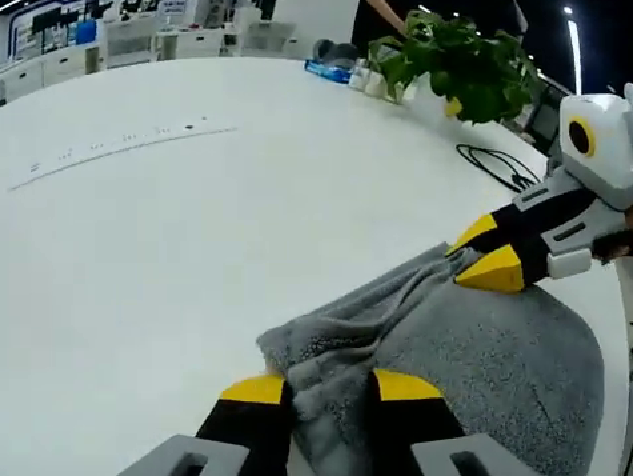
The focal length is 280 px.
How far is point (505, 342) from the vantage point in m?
0.131

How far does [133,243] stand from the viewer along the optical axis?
162 millimetres

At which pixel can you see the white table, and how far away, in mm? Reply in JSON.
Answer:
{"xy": [164, 228], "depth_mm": 178}

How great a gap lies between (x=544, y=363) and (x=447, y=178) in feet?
0.989

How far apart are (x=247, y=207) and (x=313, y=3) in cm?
334.9

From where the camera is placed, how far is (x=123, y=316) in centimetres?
12.4

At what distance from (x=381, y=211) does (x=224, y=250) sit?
5.74 inches

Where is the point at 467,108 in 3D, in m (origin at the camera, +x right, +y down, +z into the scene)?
(0.298, -0.266, 0.470)

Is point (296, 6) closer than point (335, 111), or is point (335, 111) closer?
point (335, 111)

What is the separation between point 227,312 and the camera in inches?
5.73

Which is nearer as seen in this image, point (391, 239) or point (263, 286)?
point (263, 286)

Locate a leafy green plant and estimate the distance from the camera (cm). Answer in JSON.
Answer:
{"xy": [464, 55], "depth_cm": 42.3}

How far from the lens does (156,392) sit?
0.335 feet

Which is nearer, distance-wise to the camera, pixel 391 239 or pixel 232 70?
pixel 391 239

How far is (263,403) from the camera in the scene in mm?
82

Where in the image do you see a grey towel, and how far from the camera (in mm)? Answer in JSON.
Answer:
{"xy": [511, 362], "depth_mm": 120}

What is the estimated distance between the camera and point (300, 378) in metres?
0.104

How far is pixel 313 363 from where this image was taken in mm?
111

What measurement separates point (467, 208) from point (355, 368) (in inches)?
10.74

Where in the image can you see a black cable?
(497, 164)

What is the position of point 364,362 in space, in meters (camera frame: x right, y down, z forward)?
(0.022, 0.058, 0.123)
